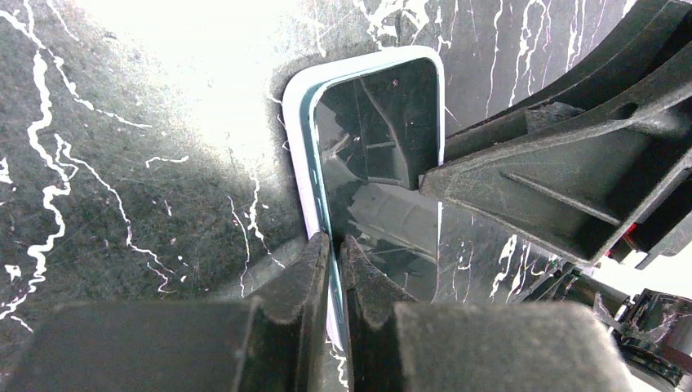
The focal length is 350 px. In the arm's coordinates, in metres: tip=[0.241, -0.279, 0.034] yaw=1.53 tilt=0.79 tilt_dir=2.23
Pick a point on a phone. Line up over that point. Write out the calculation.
Phone: at (364, 102)
Where the gripper would land: (311, 226)
Error right in the image ≈ 0.015 m
Error up in the image ≈ 0.056 m
Image right, in the arm's axes = (cos(yaw), sin(yaw)) = (cos(1.53), sin(1.53)) = (0.041, 0.999)
Image up, in the arm's axes = (-sin(yaw), cos(yaw)) = (-0.999, 0.041)
Move = error right · image right + error up · image up = 0.015 · (0.041, 0.999) + 0.056 · (-0.999, 0.041) = (-0.055, 0.017) m
Goal = tip + move = (0.241, -0.279) + (-0.055, 0.017) = (0.186, -0.262) m
Length of the move = √((-0.055)² + 0.017²) = 0.058 m
Lined up before moving (within 0.02 m)? 0.058 ≥ 0.02, so no
